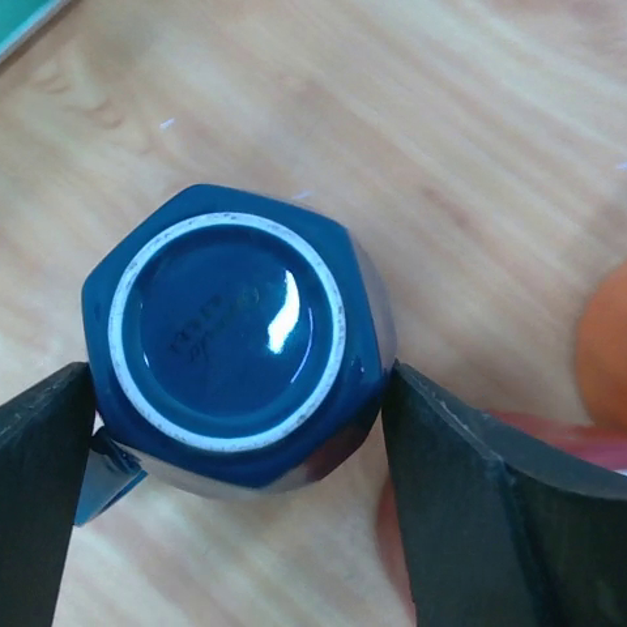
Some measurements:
Question: How far from the tips of my gripper is the blue mug near (239, 327)?
Answer: The fingertips are 1.6 inches from the blue mug near (239, 327).

Question: If you want to line up with the handle near (112, 473), is it a left or a right move?
Answer: Should be left.

